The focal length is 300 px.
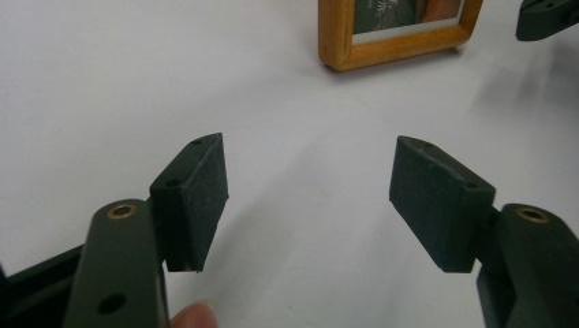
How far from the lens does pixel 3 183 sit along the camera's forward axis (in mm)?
125

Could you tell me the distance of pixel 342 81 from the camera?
7.50 inches

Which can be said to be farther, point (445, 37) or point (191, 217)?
point (445, 37)

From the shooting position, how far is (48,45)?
167 millimetres

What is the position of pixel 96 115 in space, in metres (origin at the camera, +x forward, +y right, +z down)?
(0.149, -0.098, -0.025)

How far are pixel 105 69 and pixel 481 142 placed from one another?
226 mm

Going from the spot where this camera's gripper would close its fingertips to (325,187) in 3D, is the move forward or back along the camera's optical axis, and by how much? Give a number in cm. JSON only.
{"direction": "forward", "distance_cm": 4.1}

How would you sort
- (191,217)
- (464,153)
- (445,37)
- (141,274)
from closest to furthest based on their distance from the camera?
1. (141,274)
2. (191,217)
3. (464,153)
4. (445,37)

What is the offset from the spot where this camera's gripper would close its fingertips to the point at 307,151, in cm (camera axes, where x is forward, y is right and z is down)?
(5.1, 0.5, -0.2)

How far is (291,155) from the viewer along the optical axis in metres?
0.155

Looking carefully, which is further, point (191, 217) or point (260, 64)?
point (260, 64)

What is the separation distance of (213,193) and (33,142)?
4.20 inches

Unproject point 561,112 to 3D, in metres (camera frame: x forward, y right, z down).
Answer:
(0.208, 0.192, -0.036)

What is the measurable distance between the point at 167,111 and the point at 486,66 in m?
0.229

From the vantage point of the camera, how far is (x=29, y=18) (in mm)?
176

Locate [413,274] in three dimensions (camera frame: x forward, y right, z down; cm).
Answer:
(13.2, 5.5, 4.9)

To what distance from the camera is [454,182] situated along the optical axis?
3.03 inches

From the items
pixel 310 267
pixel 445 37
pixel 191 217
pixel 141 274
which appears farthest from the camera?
pixel 445 37

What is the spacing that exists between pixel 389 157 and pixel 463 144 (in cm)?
5.3

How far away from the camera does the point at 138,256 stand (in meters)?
0.057

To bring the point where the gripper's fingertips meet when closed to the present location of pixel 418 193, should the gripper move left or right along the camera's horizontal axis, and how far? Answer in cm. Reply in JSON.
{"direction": "right", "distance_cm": 3.6}

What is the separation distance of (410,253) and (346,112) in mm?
85

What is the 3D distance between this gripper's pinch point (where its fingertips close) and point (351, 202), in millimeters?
52

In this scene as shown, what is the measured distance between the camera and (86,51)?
6.69 inches

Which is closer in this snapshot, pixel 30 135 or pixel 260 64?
pixel 30 135

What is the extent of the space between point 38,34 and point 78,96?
56 mm

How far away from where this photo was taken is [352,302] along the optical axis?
12.2 cm
